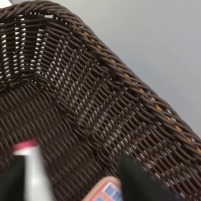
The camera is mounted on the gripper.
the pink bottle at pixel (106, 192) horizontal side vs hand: Right
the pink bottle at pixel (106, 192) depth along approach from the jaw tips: 10 centimeters
